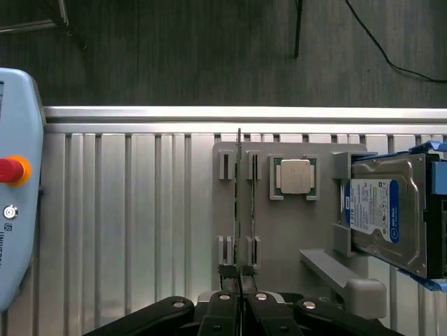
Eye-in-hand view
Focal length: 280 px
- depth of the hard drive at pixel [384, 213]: 26.8 cm
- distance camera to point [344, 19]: 126.9 cm
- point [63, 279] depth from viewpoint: 35.7 cm
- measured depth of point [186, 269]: 36.3 cm
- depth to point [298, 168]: 35.1 cm
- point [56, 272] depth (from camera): 35.7 cm
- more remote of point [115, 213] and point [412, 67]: point [412, 67]
